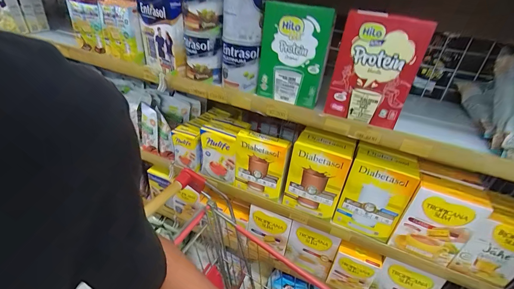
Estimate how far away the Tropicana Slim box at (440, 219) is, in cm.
60.2
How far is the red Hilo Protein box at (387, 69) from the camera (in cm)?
51.1
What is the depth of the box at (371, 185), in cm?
65.2
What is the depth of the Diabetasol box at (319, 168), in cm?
68.7
